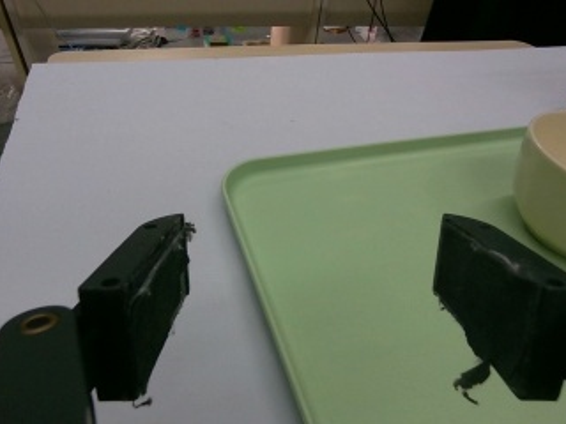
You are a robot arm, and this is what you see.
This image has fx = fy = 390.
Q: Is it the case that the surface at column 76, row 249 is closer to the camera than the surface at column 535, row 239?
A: yep
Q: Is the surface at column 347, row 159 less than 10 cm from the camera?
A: nope
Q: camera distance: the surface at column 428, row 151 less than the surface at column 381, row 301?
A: nope
